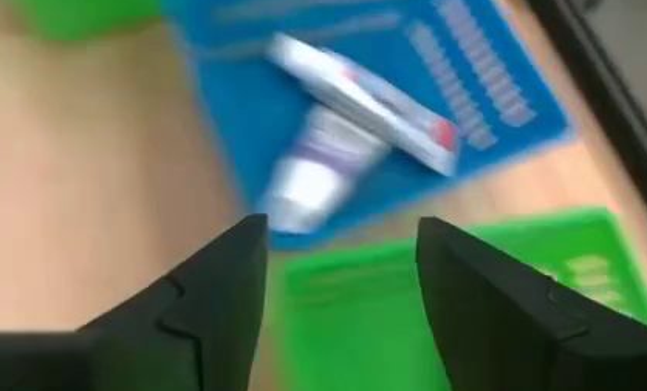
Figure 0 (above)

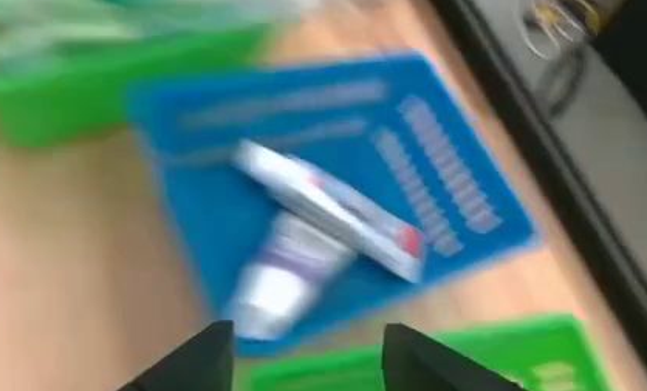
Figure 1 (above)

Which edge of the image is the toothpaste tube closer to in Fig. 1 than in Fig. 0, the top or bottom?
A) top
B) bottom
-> B
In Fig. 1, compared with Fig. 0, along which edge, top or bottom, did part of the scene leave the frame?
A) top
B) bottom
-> B
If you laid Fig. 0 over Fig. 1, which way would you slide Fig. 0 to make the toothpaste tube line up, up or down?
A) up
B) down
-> B
